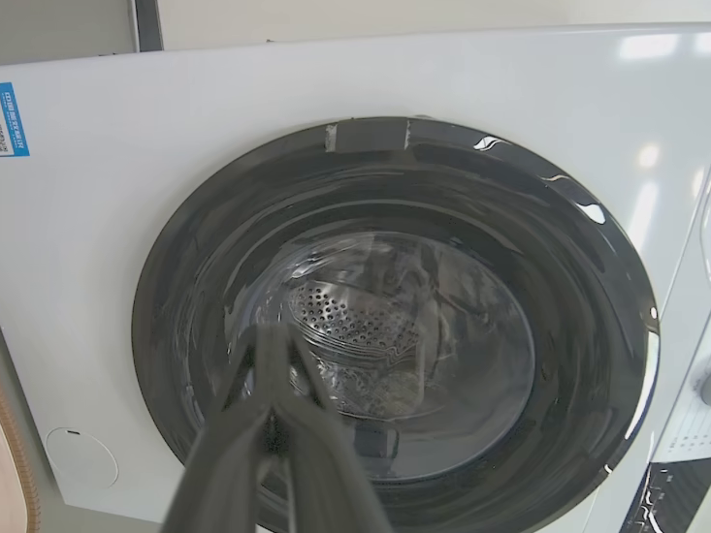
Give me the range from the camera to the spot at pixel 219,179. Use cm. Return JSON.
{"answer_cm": 40.8}
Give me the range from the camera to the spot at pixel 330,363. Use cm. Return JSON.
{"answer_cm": 50.9}
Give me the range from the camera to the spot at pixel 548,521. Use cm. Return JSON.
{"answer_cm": 48.5}
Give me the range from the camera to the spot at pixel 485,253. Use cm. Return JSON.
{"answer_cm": 43.1}
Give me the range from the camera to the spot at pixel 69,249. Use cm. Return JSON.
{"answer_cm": 45.5}
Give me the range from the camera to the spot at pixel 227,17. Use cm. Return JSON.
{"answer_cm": 78.9}
